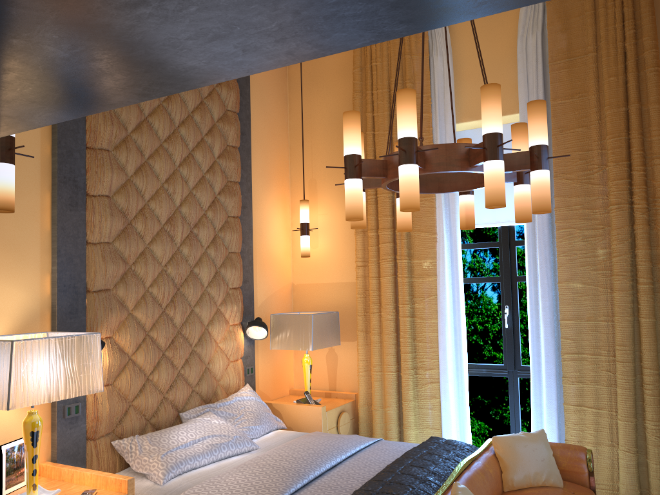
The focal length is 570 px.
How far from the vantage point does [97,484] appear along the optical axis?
294 centimetres

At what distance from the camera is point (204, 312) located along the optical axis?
429 centimetres

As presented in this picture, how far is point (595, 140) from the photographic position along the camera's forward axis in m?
4.19

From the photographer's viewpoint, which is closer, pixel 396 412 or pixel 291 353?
pixel 396 412

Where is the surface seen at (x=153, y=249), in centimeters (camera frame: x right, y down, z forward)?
(-120, -7, 389)

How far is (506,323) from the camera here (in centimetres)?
476

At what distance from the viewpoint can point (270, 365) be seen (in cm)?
518

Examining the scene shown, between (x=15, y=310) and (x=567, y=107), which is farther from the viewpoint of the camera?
(x=567, y=107)

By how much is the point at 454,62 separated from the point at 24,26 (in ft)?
14.2

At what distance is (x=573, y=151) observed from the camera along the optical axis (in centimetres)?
426

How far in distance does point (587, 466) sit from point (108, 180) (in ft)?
11.2

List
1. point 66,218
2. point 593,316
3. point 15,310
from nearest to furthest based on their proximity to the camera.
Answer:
1. point 15,310
2. point 66,218
3. point 593,316

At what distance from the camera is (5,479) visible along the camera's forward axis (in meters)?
2.86

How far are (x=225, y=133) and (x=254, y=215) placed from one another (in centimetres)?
79

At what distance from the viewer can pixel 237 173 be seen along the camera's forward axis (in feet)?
15.5

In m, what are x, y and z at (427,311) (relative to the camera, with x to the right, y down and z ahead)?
(0.81, 0.43, 4.75)

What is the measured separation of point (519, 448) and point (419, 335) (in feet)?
4.80

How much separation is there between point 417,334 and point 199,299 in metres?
1.82

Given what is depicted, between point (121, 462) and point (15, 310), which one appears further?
point (121, 462)

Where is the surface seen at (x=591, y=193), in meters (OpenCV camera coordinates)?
(1.92, -0.48, 4.20)

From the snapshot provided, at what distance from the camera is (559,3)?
434 cm

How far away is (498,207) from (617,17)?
2584 millimetres

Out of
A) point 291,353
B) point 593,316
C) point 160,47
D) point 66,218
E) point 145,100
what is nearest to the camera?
point 160,47
